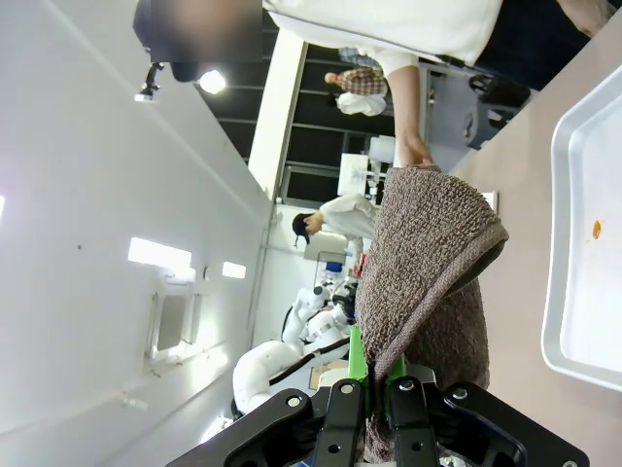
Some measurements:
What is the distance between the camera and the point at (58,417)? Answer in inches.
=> From the viewpoint of this photo, the point at (58,417) is 61 inches away.
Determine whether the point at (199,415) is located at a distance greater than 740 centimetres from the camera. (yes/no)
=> No.
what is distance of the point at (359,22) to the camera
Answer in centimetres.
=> Relative to the camera, the point at (359,22) sits at a depth of 55 centimetres.
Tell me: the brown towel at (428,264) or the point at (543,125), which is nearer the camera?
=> Of the brown towel at (428,264) and the point at (543,125), the shallower in depth is the brown towel at (428,264).
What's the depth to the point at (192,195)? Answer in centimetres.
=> The range from the camera to the point at (192,195) is 331 centimetres.
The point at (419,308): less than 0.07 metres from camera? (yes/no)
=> No.
